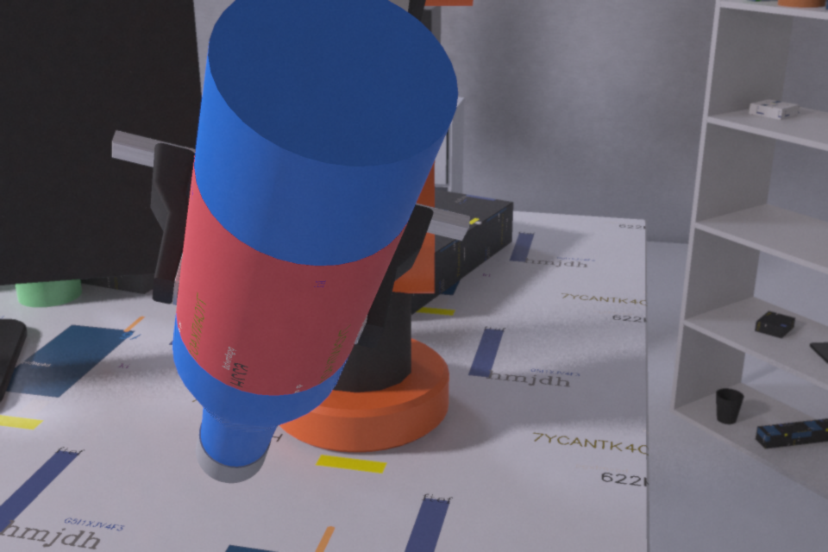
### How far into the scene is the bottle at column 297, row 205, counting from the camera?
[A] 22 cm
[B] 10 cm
A

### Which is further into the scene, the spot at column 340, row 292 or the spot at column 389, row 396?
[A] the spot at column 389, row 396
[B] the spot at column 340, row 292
A

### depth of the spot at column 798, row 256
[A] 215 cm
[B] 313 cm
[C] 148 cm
A

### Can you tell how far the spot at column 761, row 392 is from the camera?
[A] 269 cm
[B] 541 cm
A

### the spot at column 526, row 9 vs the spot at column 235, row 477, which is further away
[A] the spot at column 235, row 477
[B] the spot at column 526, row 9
B

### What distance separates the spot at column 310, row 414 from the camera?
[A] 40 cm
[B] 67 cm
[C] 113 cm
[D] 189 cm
B

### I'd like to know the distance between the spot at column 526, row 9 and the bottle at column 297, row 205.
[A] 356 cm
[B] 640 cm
A

